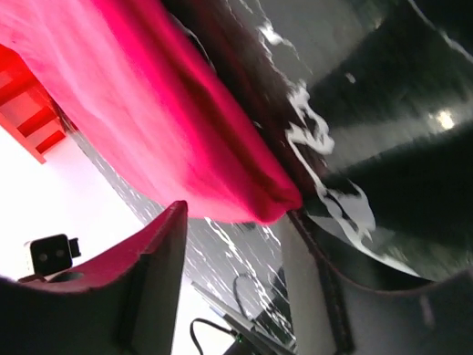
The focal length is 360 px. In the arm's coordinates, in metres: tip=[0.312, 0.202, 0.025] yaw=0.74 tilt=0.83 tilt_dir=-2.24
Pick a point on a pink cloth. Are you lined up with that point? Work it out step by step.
Pink cloth: pixel (72, 4)
Going straight down, the gripper lands at: (232, 209)
Offset right in the image ≈ -0.066 m
Offset up in the image ≈ 0.067 m
Image right, in the arm's axes = (cos(yaw), sin(yaw)) = (cos(0.74), sin(0.74)) = (0.738, 0.674)
Image up, in the arm's axes = (-sin(yaw), cos(yaw)) = (-0.674, 0.738)
Move = offset right · image right + offset up · image up = -0.066 · (0.738, 0.674) + 0.067 · (-0.674, 0.738) = (-0.094, 0.005) m
Goal = tip + move = (0.312, 0.202) + (-0.094, 0.005) = (0.218, 0.207) m
Distance to move = √((-0.094)² + 0.005²) = 0.094 m
Lined up (within 0.02 m)? 0.094 ≥ 0.02, so no
